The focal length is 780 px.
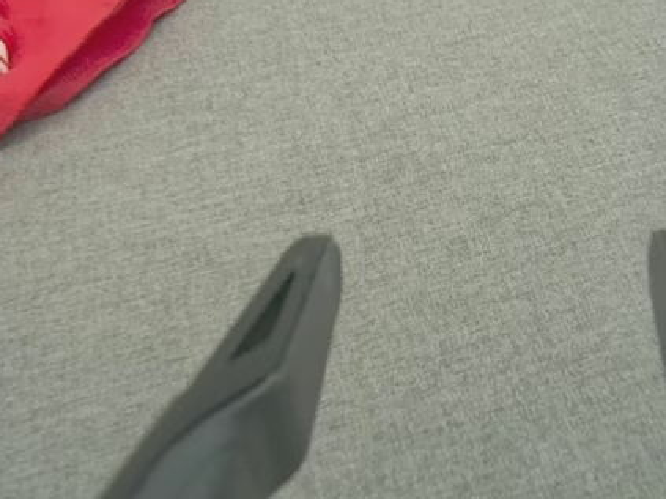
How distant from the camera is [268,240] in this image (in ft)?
0.68

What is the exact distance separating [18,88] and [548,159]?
15.6 centimetres

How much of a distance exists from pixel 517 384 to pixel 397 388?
0.03 m

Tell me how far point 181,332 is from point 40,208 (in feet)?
0.21

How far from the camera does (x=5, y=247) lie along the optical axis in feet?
0.72

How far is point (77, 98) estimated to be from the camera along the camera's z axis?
254 mm

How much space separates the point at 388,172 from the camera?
8.42 inches

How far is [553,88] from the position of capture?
22.5 centimetres

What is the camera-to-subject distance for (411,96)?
23.2cm

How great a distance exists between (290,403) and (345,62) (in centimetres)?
17.5

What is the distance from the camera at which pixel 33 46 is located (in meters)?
0.26

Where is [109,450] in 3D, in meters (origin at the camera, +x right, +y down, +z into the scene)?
(-0.047, 0.043, 0.179)

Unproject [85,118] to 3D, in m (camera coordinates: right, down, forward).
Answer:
(-0.074, -0.040, 0.248)

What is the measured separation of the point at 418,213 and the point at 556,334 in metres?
0.05

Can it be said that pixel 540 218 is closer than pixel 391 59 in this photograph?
Yes

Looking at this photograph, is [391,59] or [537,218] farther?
[391,59]

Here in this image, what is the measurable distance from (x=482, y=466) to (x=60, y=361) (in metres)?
0.10

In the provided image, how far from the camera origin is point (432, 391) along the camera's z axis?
17.3 cm

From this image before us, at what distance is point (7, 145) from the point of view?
245mm

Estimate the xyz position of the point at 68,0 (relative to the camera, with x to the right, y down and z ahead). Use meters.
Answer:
(-0.085, -0.082, 0.265)
